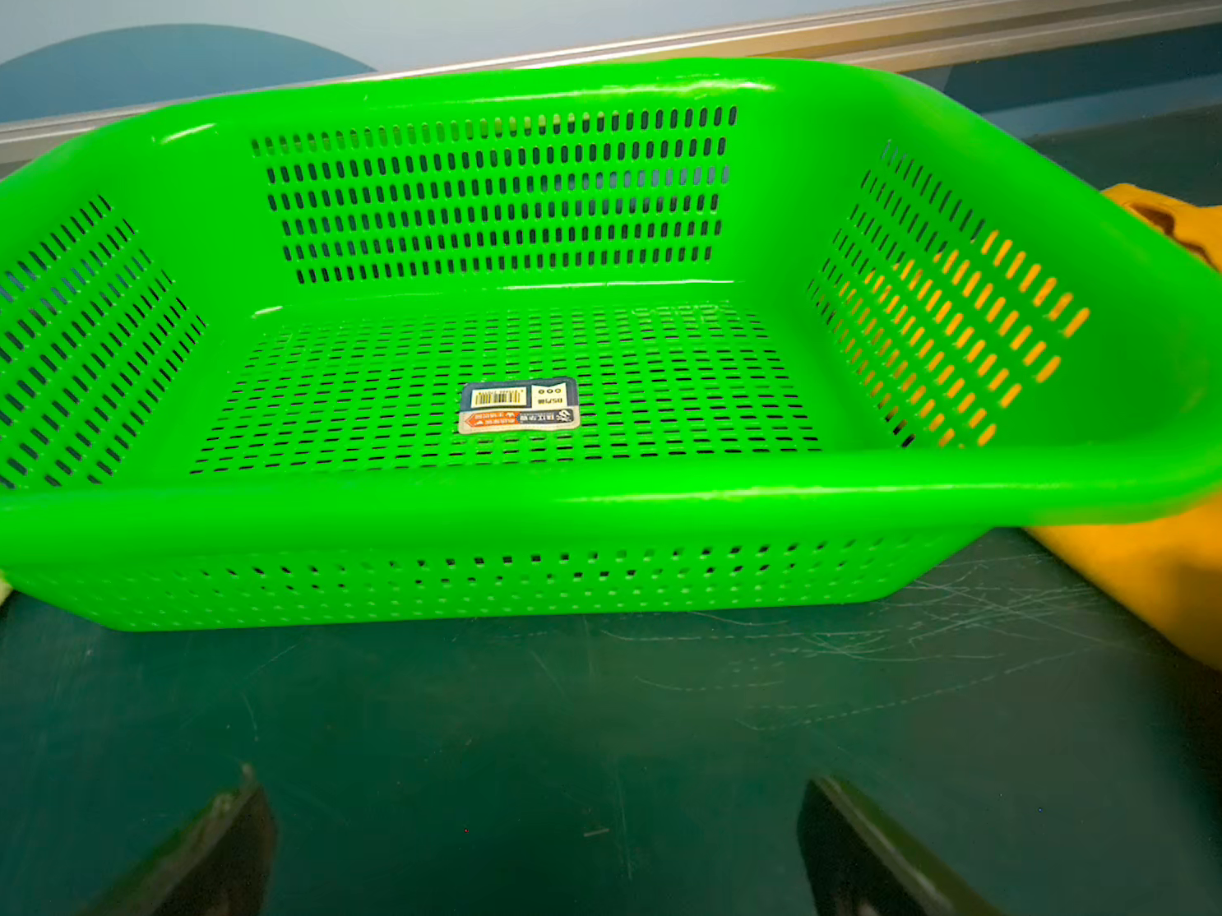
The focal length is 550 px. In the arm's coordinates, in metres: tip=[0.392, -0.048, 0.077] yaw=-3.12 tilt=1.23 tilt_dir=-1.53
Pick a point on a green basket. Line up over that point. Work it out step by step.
Green basket: pixel (128, 396)
Spot straight below the gripper: (557, 848)
Gap right in the image ≈ -0.173 m
Gap up in the image ≈ 0.145 m
Image right, in the arm's axes = (cos(yaw), sin(yaw)) = (cos(-3.12), sin(-3.12)) = (-1.000, -0.022)
Image up, in the arm's axes = (-sin(yaw), cos(yaw)) = (0.022, -1.000)
Move = gap right × image right + gap up × image up = -0.173 × (-1.000, -0.022) + 0.145 × (0.022, -1.000) = (0.176, -0.141) m
Goal = tip + move = (0.392, -0.048) + (0.176, -0.141) = (0.568, -0.189) m
Length of the move = √(0.176² + (-0.141)²) = 0.226 m
Lined up already (within 0.02 m)? 0.226 ≥ 0.02, so no
